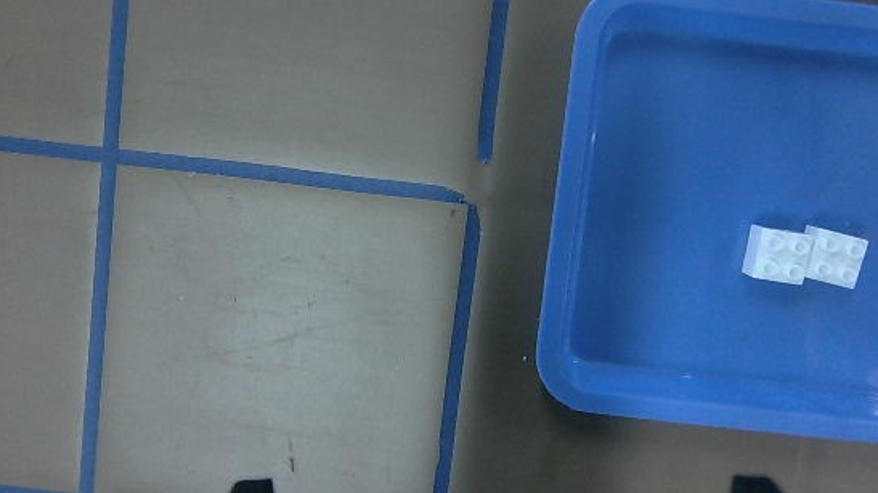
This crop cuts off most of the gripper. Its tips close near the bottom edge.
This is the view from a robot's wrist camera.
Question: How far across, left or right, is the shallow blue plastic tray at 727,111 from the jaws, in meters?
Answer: For the fingers to line up with the shallow blue plastic tray at 727,111, the hand should shift 0.166 meters to the right.

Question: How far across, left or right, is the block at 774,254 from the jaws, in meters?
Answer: For the fingers to line up with the block at 774,254, the hand should shift 0.192 meters to the right.

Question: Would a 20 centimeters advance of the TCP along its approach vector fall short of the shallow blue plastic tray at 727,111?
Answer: Yes

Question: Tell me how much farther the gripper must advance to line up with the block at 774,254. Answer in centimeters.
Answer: Looking down the gripper's axis, the fingertips are behind the block at 774,254 by 30.7 centimeters.

